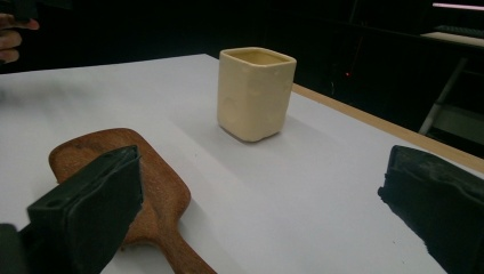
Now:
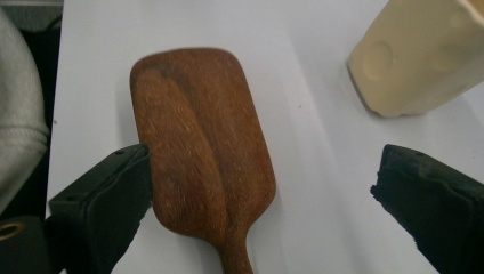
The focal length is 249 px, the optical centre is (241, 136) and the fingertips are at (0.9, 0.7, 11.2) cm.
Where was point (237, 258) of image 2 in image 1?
[173, 239]
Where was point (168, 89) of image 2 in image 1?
[84, 154]
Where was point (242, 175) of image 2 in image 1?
[158, 185]
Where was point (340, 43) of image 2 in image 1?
[210, 117]
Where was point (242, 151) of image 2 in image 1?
[154, 172]
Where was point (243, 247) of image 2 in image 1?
[176, 230]
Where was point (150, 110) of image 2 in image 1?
[71, 170]
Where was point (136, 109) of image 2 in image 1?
[58, 174]
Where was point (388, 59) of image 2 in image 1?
[233, 104]
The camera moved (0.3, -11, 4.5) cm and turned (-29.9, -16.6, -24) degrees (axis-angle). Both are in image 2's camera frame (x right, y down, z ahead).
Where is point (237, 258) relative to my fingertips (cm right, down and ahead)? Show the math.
Match in image 1: (173, 239)
Lens distortion: small
Corrected for the turn = (173, 239) rotated by (29.9, 16.6, 24) degrees = (241, 86)
Shift in y = 86 − 258 = -172 px
Pixels from centre = 86 − 136 = -50 px
Depth = (focal length × move down − pixels from centre × move ahead) / shift = (249 × (-11) − (-50) × 4.5) / (-172) = (-2739 − (-225)) / (-172) = -2514 / (-172) = 14.6 cm
Right of the camera = (x − centre x) × depth / focal length = (237 − 241) × 14.6 / 249 = -0.2 cm
Down from the camera = (y − centre y) × depth / focal length = (258 − 136) × 14.6 / 249 = 7.2 cm
From the fingertips = (right, down, depth) − fingertips = (-0.2, 7.2, 14.6) − (0.9, 0.7, 11.2) = (-1.1, 6.5, 3.4) cm
Would the fingertips close on that exact spot? no
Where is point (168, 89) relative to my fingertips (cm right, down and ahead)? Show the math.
Match in image 1: (84, 154)
Lens distortion: small
Corrected for the turn = (84, 154) rotated by (29.9, 16.6, 24) degrees = (188, -31)
Shift in y = -31 − 89 = -120 px
Pixels from centre = -31 − 136 = -167 px
Depth = (focal length × move down − pixels from centre × move ahead) / shift = (249 × (-11) − (-167) × 4.5) / (-120) = (-2739 − (-751.5)) / (-120) = -1987.5 / (-120) = 16.6 cm
Right of the camera = (x − centre x) × depth / focal length = (168 − 241) × 16.6 / 249 = -4.9 cm
Down from the camera = (y − centre y) × depth / focal length = (89 − 136) × 16.6 / 249 = -3.1 cm
From the fingertips = (right, down, depth) − fingertips = (-4.9, -3.1, 16.6) − (0.9, 0.7, 11.2) = (-5.8, -3.8, 5.4) cm
Would the fingertips close on that exact spot? no
